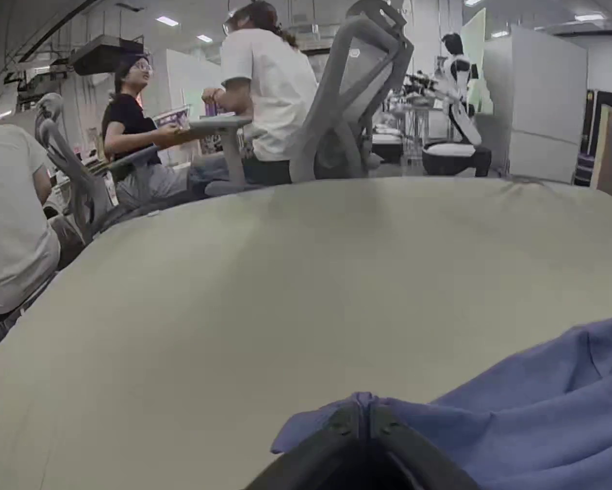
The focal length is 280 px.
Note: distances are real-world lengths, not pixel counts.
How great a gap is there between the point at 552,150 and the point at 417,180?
279.8cm

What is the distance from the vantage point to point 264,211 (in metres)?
0.68

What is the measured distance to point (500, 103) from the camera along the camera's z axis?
91.40 inches

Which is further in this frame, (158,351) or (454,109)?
(454,109)

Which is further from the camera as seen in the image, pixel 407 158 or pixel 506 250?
pixel 407 158

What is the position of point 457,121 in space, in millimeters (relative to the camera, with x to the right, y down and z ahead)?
(1436, -1314, 2339)

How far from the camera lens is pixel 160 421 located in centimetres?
21.2

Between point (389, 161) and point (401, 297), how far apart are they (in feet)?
10.93

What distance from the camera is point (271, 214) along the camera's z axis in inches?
25.31

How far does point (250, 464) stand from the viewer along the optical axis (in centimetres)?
16.8

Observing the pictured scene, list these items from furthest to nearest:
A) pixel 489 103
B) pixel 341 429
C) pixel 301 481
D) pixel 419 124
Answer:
1. pixel 419 124
2. pixel 489 103
3. pixel 341 429
4. pixel 301 481

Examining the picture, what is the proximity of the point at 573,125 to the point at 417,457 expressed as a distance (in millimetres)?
3633

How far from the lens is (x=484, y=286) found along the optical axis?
306mm

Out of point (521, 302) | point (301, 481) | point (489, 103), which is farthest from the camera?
point (489, 103)

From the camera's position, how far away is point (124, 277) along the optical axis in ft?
1.68

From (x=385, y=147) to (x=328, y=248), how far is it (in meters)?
3.16

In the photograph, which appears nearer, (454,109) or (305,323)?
(305,323)

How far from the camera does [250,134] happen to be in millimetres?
920

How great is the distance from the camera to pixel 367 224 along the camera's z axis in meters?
0.52

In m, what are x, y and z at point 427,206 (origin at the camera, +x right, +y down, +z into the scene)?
(0.266, -0.094, 0.575)

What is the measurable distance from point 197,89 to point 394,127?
4.89 meters

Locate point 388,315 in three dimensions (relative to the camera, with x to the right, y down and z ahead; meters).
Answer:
(0.091, 0.079, 0.291)

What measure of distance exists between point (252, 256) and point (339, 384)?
0.30 m
